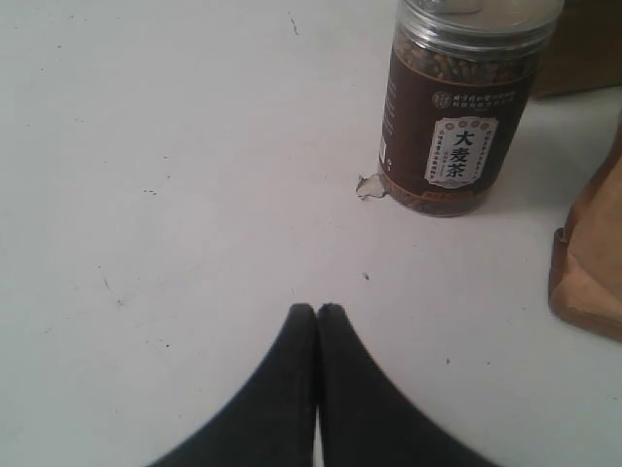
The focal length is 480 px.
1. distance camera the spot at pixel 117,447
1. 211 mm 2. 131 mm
1
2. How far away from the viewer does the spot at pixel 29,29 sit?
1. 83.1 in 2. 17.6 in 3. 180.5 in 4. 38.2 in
2
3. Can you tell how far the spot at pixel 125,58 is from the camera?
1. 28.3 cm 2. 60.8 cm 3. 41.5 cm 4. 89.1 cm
3
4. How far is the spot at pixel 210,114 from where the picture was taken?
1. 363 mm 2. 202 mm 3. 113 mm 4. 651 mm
1
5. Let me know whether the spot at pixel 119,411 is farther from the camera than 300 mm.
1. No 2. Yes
1
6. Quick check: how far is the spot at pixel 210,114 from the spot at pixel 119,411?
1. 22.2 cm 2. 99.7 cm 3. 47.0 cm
1
